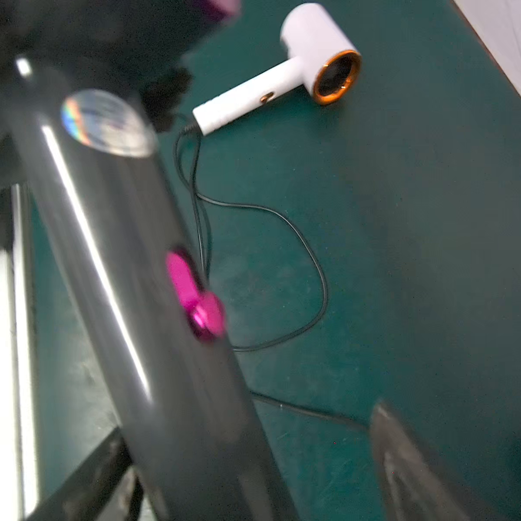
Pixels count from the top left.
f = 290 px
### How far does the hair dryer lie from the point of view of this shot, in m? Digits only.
0.384

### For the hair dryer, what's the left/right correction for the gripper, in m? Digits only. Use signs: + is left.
-0.079

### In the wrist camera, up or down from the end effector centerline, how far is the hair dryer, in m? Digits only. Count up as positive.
+0.121

